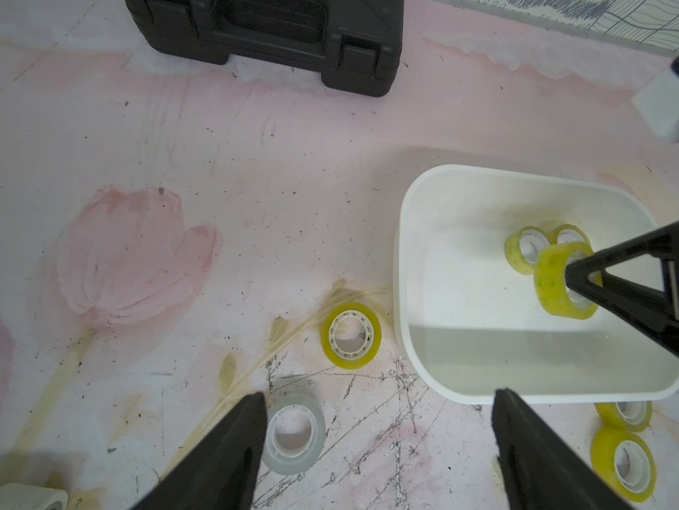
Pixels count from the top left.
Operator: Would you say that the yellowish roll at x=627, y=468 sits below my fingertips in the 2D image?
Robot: Yes
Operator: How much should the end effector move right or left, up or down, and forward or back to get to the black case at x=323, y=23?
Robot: Left: 52 mm, up: 126 mm, forward: 269 mm
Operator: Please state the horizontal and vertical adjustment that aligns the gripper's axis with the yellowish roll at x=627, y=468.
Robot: Right: 220 mm, down: 205 mm
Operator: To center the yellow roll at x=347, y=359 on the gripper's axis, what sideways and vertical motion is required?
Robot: Left: 25 mm, down: 97 mm
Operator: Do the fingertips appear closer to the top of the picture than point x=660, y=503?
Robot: Yes
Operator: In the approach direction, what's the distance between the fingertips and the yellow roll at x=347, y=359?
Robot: 108 mm
